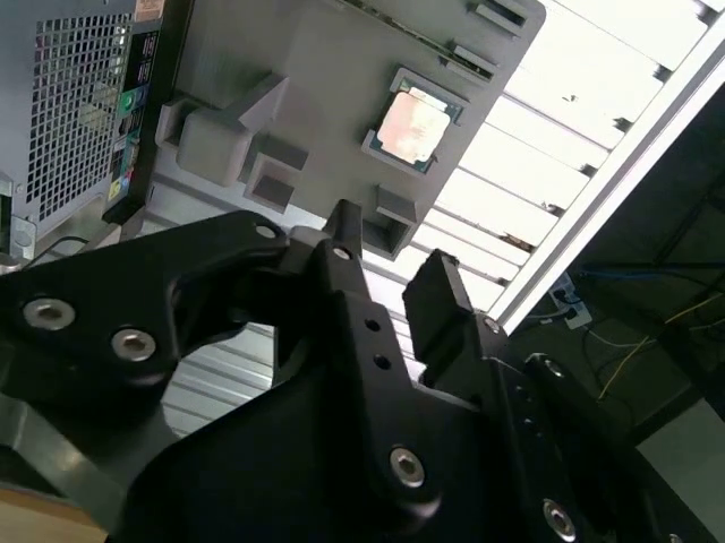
- line length the spot at pixel (178, 17) to the spot at pixel (630, 324) (cm): 151.9
- line length the cpu at (414, 123) to the spot at pixel (338, 354) (cm): 27.0
- line length the spot at pixel (642, 347) to the spot at pixel (580, 370) (cm): 20.6
- line length the spot at pixel (125, 425) to the spot at pixel (91, 161) (cm): 27.2
- sensor-to-cpu at (414, 123) distance (cm): 32.0
- farther from camera (the spot at pixel (630, 324) vs the spot at pixel (125, 425)): spot at pixel (630, 324)
